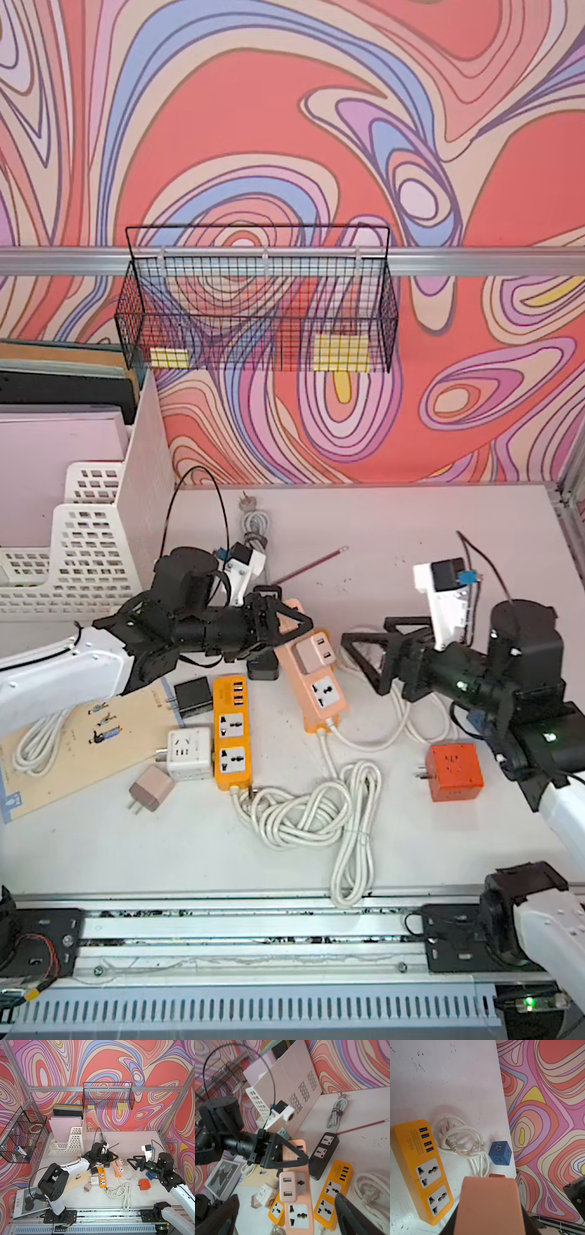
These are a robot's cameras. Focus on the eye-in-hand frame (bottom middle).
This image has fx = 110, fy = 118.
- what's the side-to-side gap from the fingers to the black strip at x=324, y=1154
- Right 4.6 inches.
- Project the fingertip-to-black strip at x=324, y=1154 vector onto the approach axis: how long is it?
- 9.2 inches.
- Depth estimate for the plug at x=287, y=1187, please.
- 6.6 inches.
